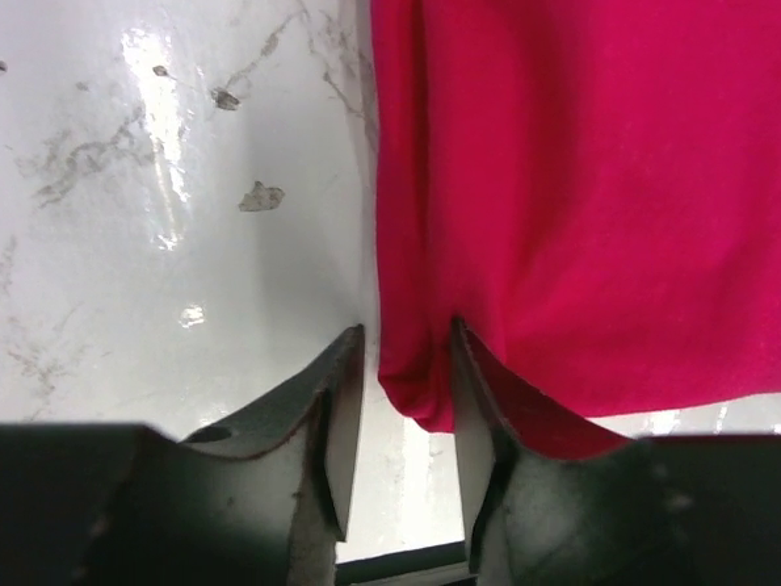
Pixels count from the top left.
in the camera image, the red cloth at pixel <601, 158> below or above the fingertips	above
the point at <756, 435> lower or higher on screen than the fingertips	lower
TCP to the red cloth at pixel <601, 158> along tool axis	0.03 m
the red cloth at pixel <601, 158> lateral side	right
